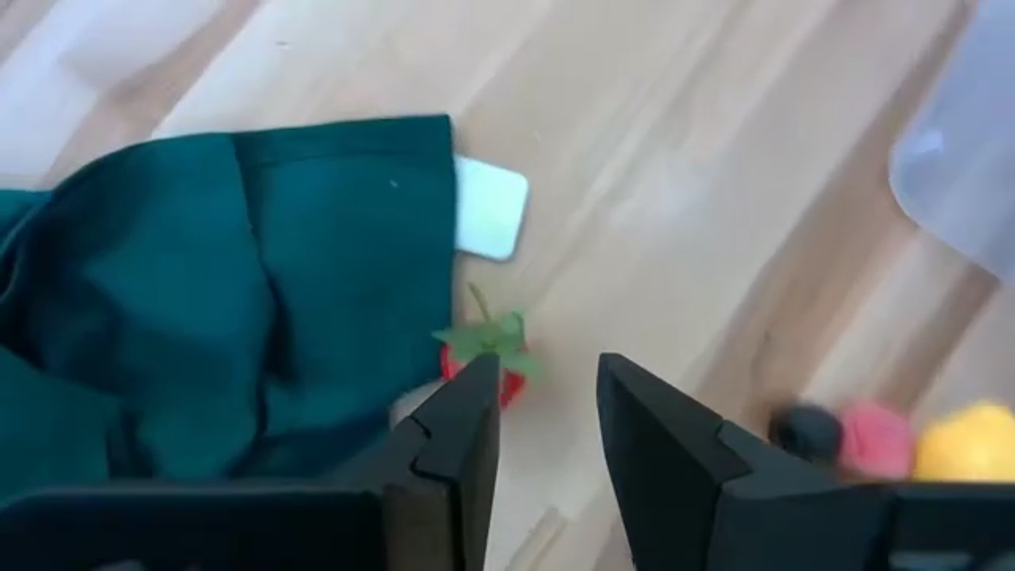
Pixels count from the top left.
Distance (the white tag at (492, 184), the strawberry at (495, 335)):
6.1 centimetres
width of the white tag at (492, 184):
2.7 centimetres
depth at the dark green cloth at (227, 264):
18.6 centimetres
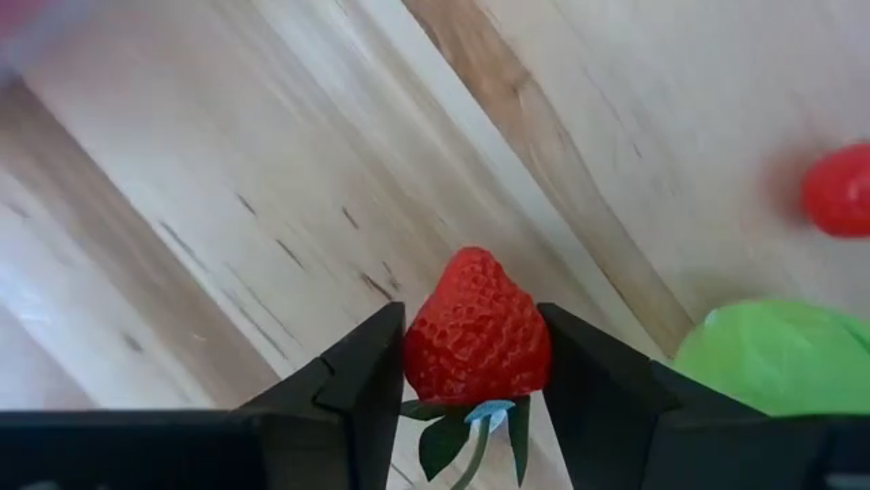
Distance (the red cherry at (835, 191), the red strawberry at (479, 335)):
9.3 centimetres
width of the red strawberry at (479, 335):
2.8 centimetres
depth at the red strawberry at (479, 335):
8.7 centimetres
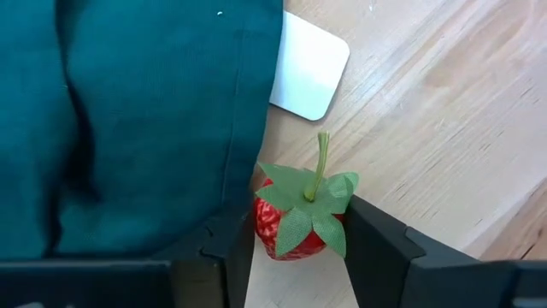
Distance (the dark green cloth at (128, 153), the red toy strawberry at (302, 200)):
6.7 centimetres
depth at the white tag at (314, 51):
11.5 centimetres
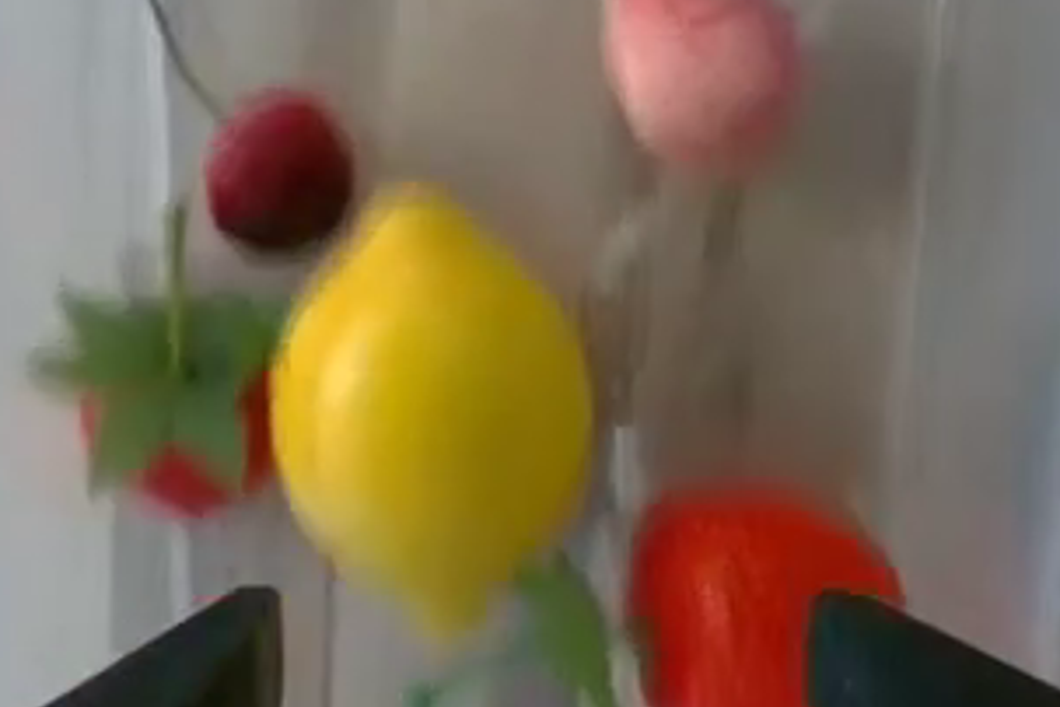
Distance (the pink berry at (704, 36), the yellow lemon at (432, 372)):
5.5 centimetres
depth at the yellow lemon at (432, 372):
14.3 centimetres
